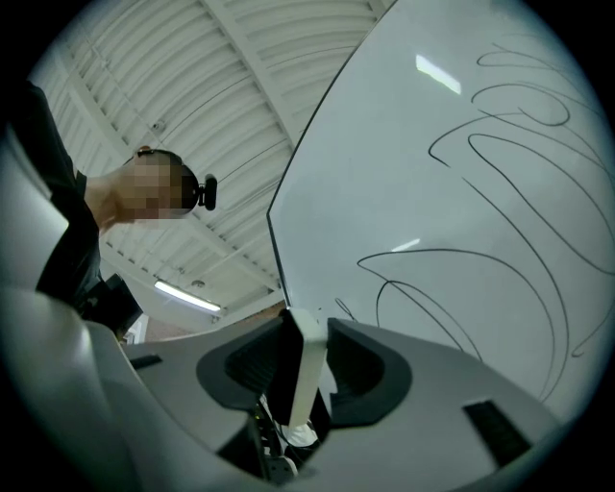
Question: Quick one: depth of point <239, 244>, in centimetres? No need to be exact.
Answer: 208 cm

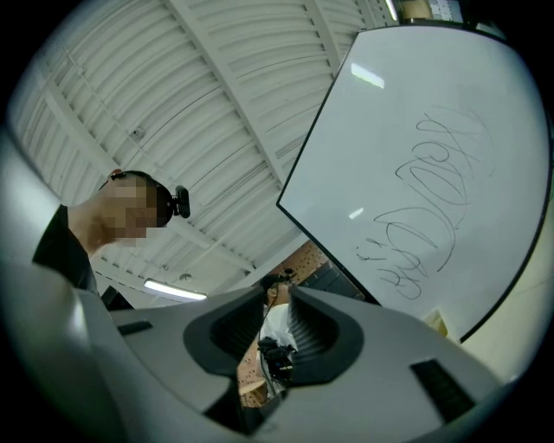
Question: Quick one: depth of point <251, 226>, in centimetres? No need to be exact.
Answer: 236 cm

